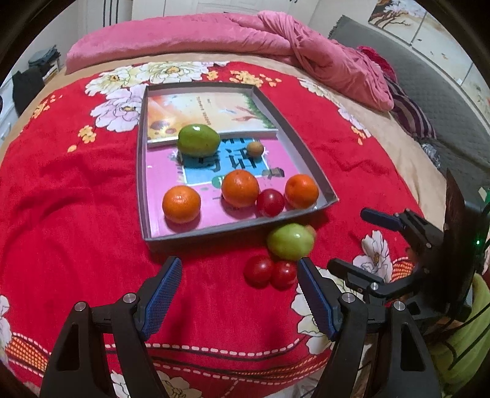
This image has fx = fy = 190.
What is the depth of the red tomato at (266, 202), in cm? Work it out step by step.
Real size ≈ 3.1 cm
Edges: (256, 202), (284, 202)
Size in the image = 284 − 256 = 28 px
Distance from the camera = focal length × real size / size in the image = 190 × 3.1 / 28 = 21.0 cm
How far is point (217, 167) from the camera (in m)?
0.23
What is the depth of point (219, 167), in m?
0.23
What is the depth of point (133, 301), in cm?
7.0
